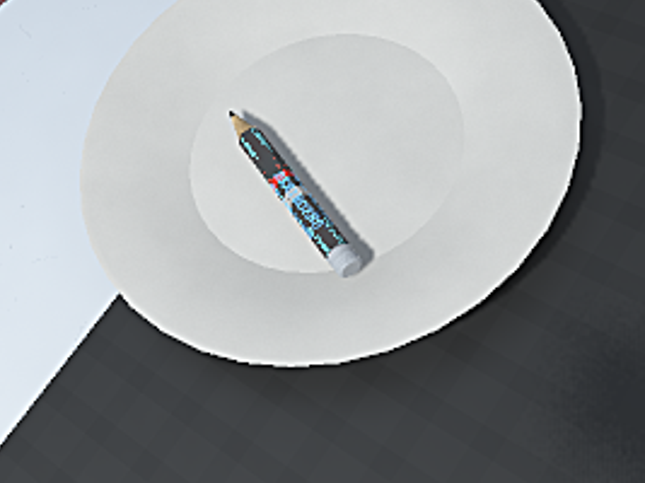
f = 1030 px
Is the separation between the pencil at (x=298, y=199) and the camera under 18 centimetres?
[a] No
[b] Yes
a
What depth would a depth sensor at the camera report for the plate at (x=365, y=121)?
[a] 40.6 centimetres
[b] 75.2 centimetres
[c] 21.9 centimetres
a
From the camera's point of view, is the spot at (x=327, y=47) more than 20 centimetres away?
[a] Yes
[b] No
a
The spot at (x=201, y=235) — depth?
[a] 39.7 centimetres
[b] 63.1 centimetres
a
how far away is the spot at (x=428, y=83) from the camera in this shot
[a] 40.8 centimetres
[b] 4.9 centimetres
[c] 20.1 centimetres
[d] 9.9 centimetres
a
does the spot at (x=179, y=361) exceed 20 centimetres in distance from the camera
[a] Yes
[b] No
a
